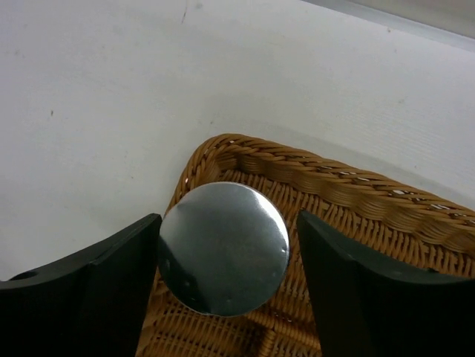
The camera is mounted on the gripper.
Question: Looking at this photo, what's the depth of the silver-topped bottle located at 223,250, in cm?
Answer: 12.3 cm

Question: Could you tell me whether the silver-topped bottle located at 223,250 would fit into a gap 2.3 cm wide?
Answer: no

